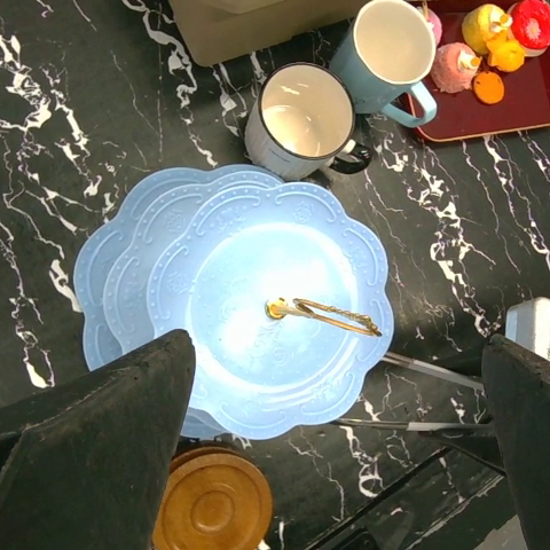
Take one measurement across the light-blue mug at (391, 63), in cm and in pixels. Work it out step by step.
Physical span ≈ 9.7 cm
Edges: (331, 63), (432, 63)
Apparent span = 432 − 331 = 101 px
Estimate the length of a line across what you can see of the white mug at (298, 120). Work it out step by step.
Physical span ≈ 9.8 cm
Edges: (247, 126), (354, 115)
Apparent span = √((354 − 247)² + (126 − 115)²) = 108 px
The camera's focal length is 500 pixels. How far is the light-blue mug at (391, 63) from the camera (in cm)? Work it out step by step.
Depth = focal length × physical span ÷ apparent span = 500 × 9.7 ÷ 101 = 48.0 cm
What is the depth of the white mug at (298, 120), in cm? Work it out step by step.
Depth = focal length × physical span ÷ apparent span = 500 × 9.8 ÷ 108 = 45.4 cm
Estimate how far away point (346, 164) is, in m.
0.498
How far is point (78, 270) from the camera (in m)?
0.432
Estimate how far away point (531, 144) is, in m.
0.640
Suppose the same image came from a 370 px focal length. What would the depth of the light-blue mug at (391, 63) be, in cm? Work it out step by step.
Depth = focal length × physical span ÷ apparent span = 370 × 9.7 ÷ 101 = 35.5 cm
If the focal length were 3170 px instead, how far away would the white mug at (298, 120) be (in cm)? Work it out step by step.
Depth = focal length × physical span ÷ apparent span = 3170 × 9.8 ÷ 108 = 287.6 cm
